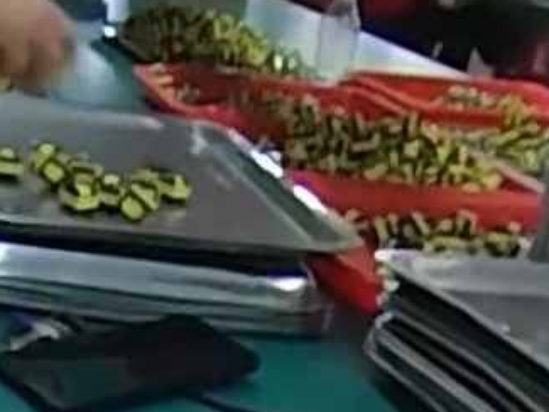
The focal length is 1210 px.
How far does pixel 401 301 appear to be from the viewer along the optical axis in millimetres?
816

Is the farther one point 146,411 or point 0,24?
point 0,24

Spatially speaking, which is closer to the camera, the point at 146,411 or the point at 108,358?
the point at 146,411

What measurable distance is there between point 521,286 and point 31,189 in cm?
38.5

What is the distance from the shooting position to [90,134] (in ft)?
4.098

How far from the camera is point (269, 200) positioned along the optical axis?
1099mm

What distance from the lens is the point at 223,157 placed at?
1234 millimetres

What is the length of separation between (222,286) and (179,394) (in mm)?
153

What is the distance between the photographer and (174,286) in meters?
0.871

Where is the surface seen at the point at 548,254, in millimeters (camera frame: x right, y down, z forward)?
(196, 34, 903)

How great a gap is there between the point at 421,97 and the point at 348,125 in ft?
1.798

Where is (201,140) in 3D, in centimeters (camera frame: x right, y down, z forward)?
(-7.6, -6.7, 125.6)

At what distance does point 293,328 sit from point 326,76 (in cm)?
110.7

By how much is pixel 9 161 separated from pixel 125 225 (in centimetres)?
13.1

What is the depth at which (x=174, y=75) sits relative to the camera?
69.36 inches

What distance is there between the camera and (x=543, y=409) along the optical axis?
62.5 centimetres

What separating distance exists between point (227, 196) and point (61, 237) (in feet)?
0.829

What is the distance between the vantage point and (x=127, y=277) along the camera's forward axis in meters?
0.854

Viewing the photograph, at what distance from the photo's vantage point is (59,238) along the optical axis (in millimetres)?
843

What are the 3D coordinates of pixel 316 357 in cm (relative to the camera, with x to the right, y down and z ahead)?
(2.8, 10.4, 84.2)
